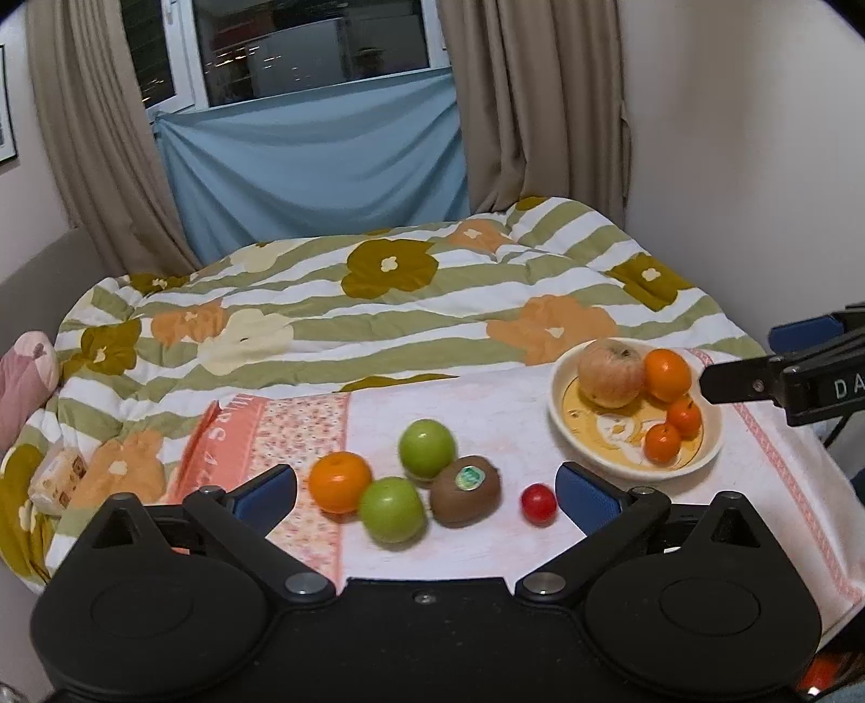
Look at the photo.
width check, the kiwi vs 2.7 centimetres: is it wider
Yes or no?
Answer: Yes.
Find which of the green-striped flowered quilt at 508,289 and the large apple at 392,514 lies farther from the camera.
Answer: The green-striped flowered quilt.
The kiwi at 466,491 is how far from the large apple at 392,514?
Answer: 6.1 centimetres.
